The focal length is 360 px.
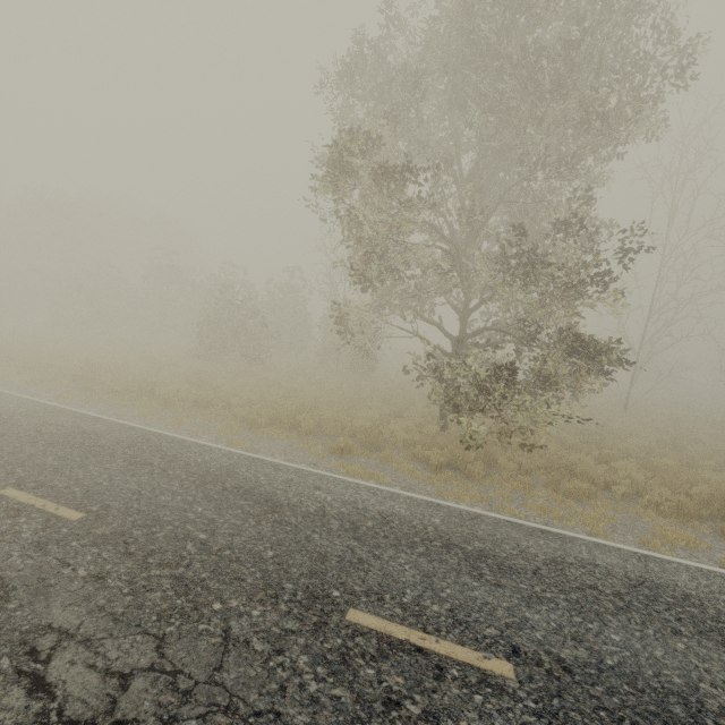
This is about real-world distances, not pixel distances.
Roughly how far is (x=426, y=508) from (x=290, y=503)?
258 centimetres

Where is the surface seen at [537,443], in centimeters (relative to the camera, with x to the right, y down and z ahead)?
(595, 275, 1232)

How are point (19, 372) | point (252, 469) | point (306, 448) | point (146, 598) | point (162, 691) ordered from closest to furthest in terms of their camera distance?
point (162, 691)
point (146, 598)
point (252, 469)
point (306, 448)
point (19, 372)

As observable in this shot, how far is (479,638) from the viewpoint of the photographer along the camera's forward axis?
399cm

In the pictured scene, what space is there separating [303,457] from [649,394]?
35.0m

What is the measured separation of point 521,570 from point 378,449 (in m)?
5.56

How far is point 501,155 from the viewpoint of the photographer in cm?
1188

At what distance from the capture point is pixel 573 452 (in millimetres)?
12164

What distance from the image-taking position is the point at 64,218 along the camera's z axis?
32969 mm

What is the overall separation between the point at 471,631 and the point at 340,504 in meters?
3.05

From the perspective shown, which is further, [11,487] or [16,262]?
[16,262]

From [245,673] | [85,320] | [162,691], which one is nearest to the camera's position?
[162,691]

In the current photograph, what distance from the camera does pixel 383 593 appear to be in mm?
4488

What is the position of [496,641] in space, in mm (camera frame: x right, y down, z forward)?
(1471, 3060, 3973)

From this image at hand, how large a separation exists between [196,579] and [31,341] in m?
23.8

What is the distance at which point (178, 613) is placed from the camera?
3838 mm

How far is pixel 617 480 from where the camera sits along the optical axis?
9734 mm

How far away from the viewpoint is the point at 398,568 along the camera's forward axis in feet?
16.4

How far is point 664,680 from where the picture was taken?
3756mm

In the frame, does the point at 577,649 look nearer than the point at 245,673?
No

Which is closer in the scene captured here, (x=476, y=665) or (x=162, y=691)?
(x=162, y=691)

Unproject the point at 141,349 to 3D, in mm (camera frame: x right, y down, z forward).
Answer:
(-13431, -790, 21984)
